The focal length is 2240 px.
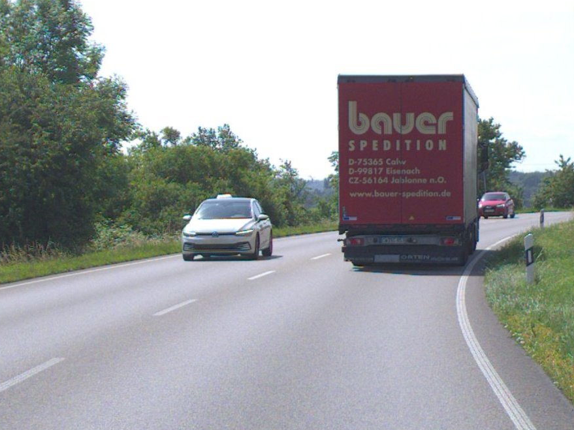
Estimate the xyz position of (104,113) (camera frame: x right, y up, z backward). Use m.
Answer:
(-4.88, 2.70, -60.05)

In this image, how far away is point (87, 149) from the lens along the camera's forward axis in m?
60.1

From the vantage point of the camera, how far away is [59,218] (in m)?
60.2

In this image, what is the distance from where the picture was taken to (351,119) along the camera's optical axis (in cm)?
4388

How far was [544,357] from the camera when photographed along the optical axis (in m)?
21.1

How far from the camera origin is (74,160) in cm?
5935

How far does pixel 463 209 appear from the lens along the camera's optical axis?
44.1m

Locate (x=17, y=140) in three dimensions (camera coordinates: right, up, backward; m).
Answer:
(-6.96, 1.91, -58.00)

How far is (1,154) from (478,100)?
18.7m

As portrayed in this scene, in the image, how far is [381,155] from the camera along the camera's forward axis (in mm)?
44274

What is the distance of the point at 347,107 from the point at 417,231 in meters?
7.30

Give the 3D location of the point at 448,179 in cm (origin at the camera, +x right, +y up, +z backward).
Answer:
(320, 69, -4413)

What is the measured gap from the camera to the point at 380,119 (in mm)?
44230

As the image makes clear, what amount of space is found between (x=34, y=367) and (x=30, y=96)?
136 ft

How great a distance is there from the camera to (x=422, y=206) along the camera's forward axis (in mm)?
44191
